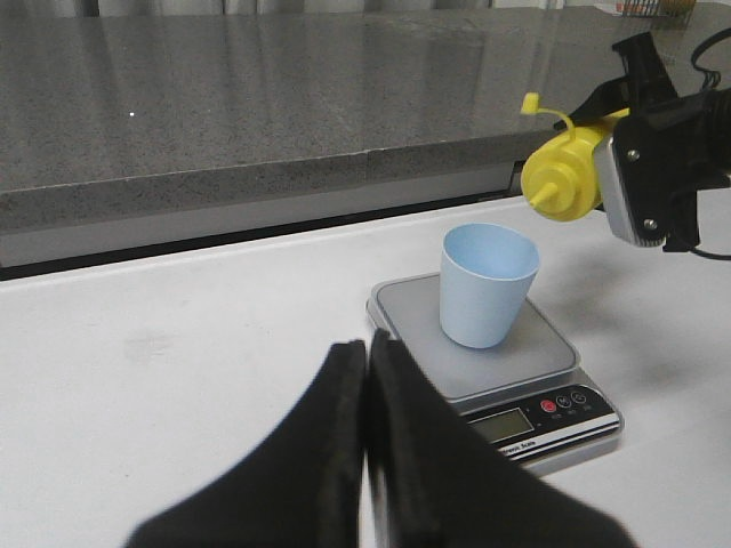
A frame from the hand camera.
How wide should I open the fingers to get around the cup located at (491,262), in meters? 0.067 m
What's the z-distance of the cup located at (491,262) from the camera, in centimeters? 46.0 cm
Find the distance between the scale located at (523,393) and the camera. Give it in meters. 0.442 m
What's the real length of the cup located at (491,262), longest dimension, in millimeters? 98 mm
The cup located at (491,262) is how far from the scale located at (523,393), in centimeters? 10.6 cm
